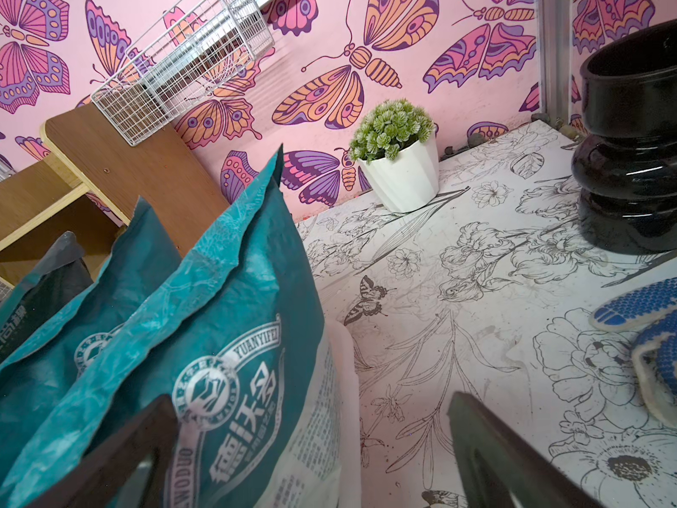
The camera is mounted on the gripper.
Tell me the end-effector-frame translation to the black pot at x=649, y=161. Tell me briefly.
It's 11.6 inches right, 1.6 inches up and 7.7 inches forward.

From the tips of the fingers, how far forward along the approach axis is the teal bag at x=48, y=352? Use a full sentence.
Projected onto the approach axis, the distance from the fingertips to the teal bag at x=48, y=352 comes to 2.0 inches.

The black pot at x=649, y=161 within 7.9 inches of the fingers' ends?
nope

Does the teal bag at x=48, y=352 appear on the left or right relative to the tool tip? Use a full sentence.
To center on the teal bag at x=48, y=352, the arm must translate left.

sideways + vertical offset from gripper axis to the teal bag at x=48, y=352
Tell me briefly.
The gripper should go 5.7 inches left and 1.1 inches down.

